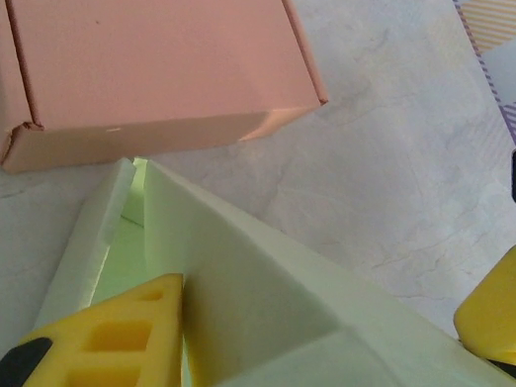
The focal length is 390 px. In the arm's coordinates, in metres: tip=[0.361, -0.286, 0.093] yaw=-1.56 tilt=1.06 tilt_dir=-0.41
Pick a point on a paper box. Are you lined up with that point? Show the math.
Paper box: at (135, 33)
Spot straight below the gripper: (95, 314)
Error right in the picture ≈ -0.015 m, ignoring height (the point only appears right of the landing spot because of the viewpoint)
Error up in the picture ≈ 0.093 m
Picture right, in the arm's axes = (cos(yaw), sin(yaw)) = (cos(-1.56), sin(-1.56)) = (0.011, -1.000)
Picture up, in the arm's axes = (-sin(yaw), cos(yaw)) = (1.000, 0.011)
Move = error right × picture right + error up × picture up = -0.015 × (0.011, -1.000) + 0.093 × (1.000, 0.011) = (0.093, 0.016) m
Target = tip + move = (0.361, -0.286) + (0.093, 0.016) = (0.454, -0.270) m
Distance to move = √(0.093² + 0.016²) = 0.094 m
Lined up (within 0.02 m)? 0.094 ≥ 0.02, so no
